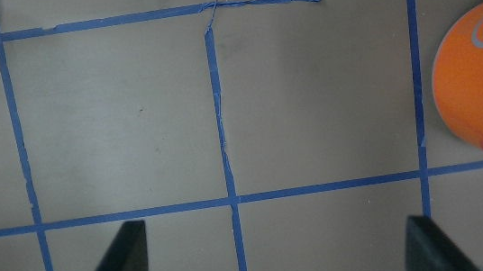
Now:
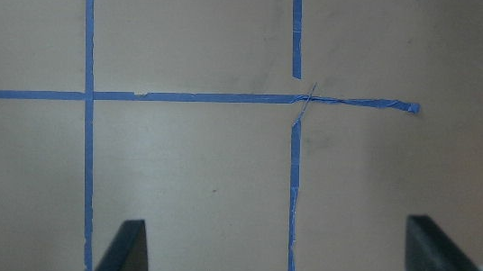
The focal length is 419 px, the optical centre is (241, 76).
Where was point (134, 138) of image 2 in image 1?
[52, 73]
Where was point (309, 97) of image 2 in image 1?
[216, 3]
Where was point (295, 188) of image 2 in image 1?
[217, 93]
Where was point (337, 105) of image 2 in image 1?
[244, 7]
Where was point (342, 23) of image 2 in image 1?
out of view
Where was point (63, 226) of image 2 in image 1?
[1, 171]
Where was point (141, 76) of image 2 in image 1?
[46, 10]
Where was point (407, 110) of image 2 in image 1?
[310, 0]
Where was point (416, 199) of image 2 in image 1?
[331, 83]
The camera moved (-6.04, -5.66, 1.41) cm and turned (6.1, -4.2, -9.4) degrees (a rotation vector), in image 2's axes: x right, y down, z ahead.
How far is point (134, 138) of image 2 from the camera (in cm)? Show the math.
Match in image 1: (52, 73)
Lens distortion: small
Corrected for the turn = (52, 73) rotated by (-6.1, 4.2, 9.4) degrees = (87, 89)
Parallax in y = 89 - 138 = -49 px
Pixels from centre = 89 - 76 = 13 px
Depth = (focal length * move down - pixels from centre * move ahead) / parallax = (419 * (-5.66) - 13 * 1.41) / (-49) = (-2371.54 - 18.33) / (-49) = -2389.87 / (-49) = 48.8 cm
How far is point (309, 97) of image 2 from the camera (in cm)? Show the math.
Match in image 1: (216, 3)
Lens distortion: small
Corrected for the turn = (216, 3) rotated by (-6.1, 4.2, 9.4) degrees = (255, 48)
Parallax in x = 255 - 309 = -54 px
Pixels from centre = 255 - 241 = 14 px
Depth = (focal length * move right - pixels from centre * move ahead) / parallax = (419 * (-6.04) - 14 * 1.41) / (-54) = (-2530.76 - 19.74) / (-54) = -2550.5 / (-54) = 47.2 cm
